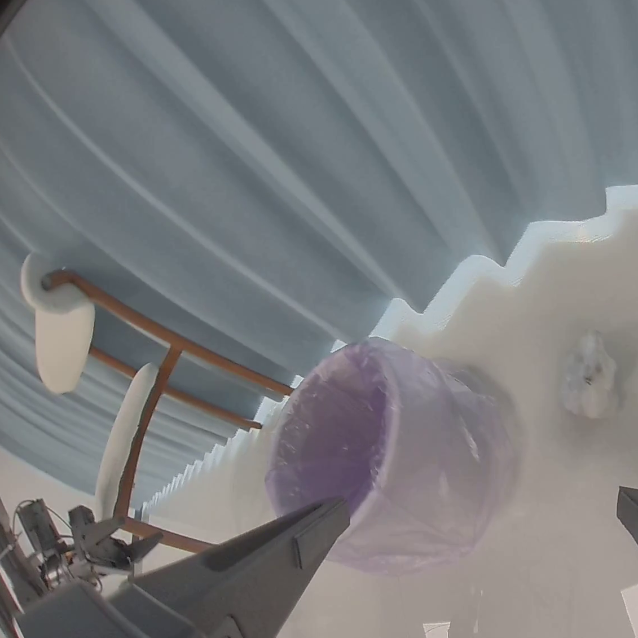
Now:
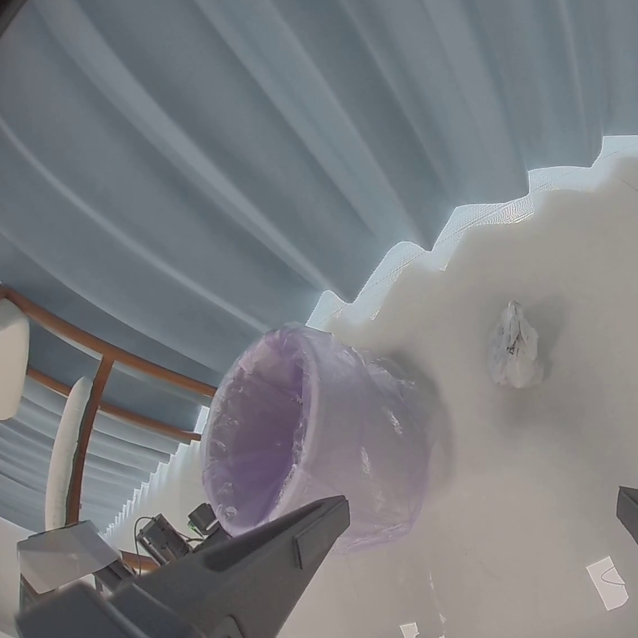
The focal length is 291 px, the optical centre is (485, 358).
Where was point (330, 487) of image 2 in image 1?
[402, 509]
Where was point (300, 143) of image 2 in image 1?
[379, 153]
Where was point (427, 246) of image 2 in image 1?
[501, 261]
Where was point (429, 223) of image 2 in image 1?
[504, 237]
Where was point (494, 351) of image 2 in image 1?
[569, 378]
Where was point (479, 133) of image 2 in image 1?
[560, 150]
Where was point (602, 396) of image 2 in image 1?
out of view
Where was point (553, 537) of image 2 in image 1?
[609, 571]
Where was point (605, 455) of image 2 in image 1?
out of view
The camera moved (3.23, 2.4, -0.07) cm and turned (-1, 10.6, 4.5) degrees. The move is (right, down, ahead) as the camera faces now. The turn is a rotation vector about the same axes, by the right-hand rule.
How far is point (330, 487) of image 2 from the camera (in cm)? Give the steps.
Match in image 1: (402, 509)
Lens distortion: too large to triangulate
Depth by eye ≈ 22.5 cm
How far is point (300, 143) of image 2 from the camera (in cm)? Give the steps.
Match in image 1: (379, 153)
Lens distortion: too large to triangulate
Depth by eye ≈ 38.4 cm
